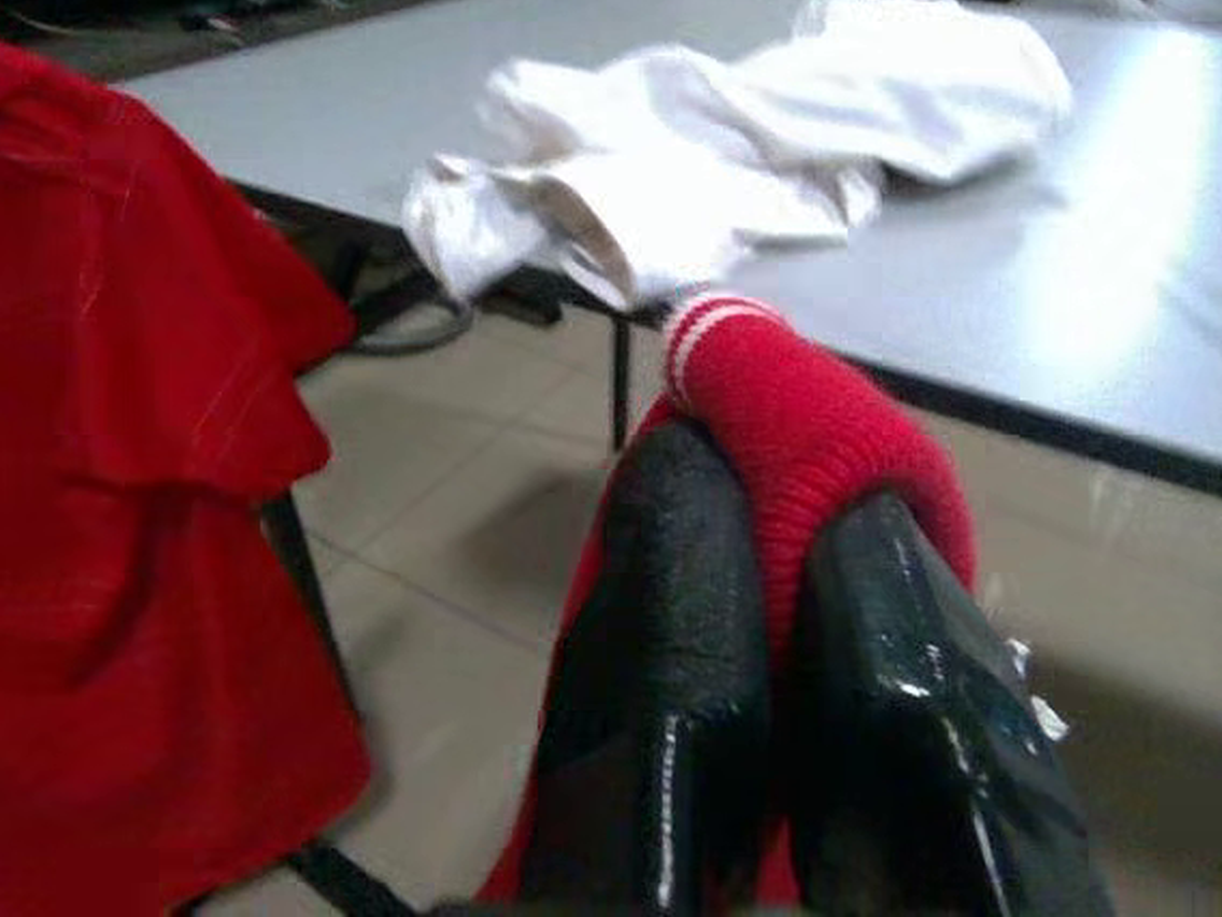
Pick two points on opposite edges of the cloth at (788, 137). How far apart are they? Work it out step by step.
True span ~ 34.7 cm
Edges: (402, 220), (1065, 79)
Apparent span = sqrt((1065 - 402)**2 + (220 - 79)**2) = 678 px
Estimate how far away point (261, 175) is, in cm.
45.0
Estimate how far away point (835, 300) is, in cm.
34.2
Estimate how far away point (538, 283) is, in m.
0.371
